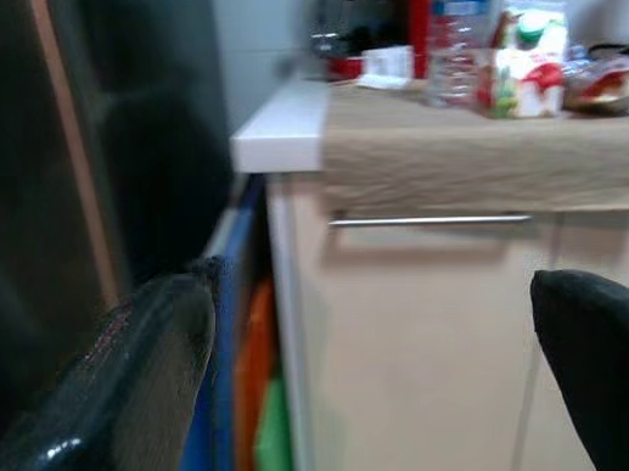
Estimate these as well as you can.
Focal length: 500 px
pixel (618, 241) distance to camera (cm)	51
pixel (426, 366) vs pixel (402, 209) nearer camera	pixel (402, 209)
more distant of pixel (348, 369) / pixel (136, 348)	pixel (348, 369)
distance from camera to pixel (548, 257) (cm)	52
pixel (400, 144) depth value (cm)	45
